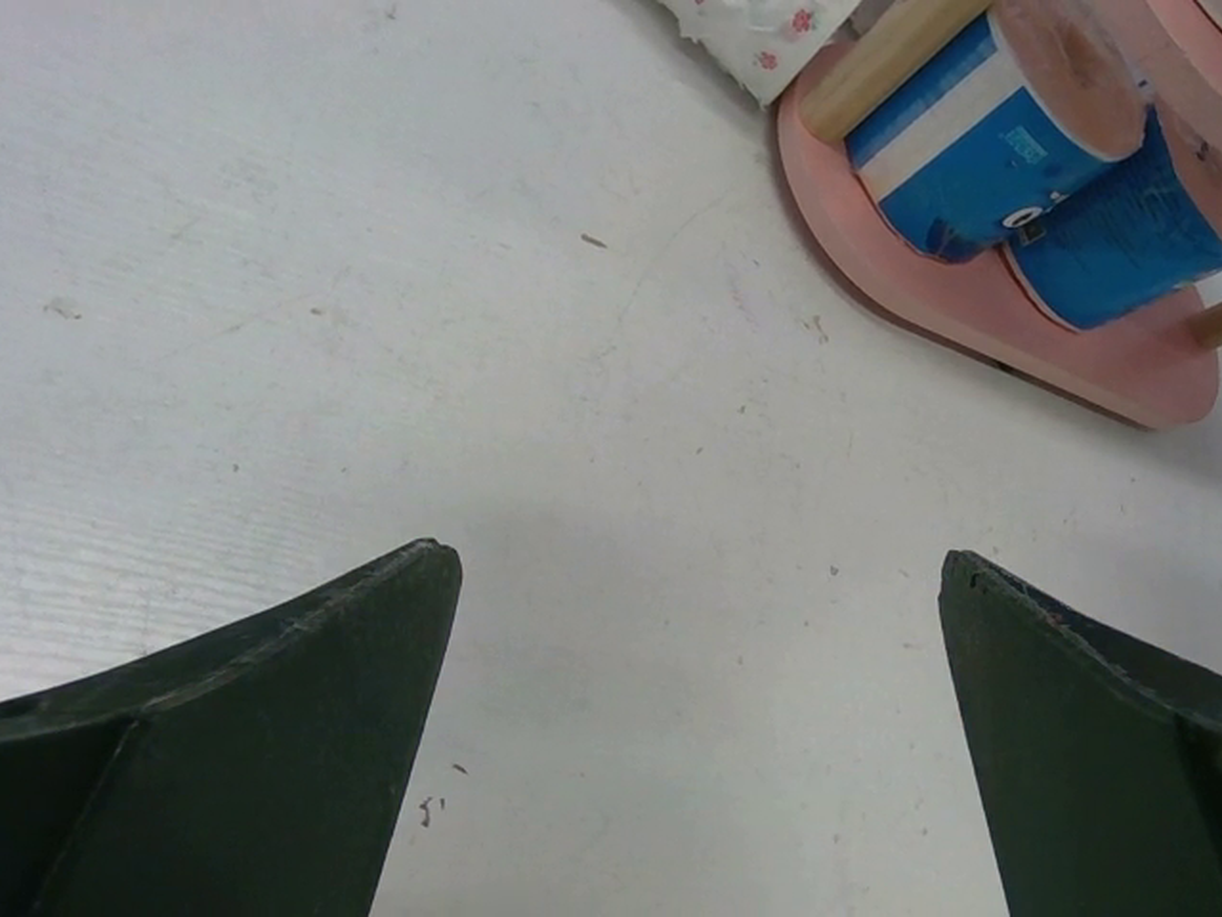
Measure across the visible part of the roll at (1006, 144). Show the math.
Actual size ≈ 9.1 cm
Endpoints: (944, 50), (1048, 207)
Size in pixels = √((1048 - 944)² + (207 - 50)²) = 188 px
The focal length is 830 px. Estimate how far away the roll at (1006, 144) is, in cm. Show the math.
Depth = focal length × actual size / size in pixels = 830 × 9.1 / 188 = 40.2 cm
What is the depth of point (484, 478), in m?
0.31
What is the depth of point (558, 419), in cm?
33.1
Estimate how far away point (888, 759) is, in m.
0.37
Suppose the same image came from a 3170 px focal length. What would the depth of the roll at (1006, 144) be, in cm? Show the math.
Depth = focal length × actual size / size in pixels = 3170 × 9.1 / 188 = 153.4 cm
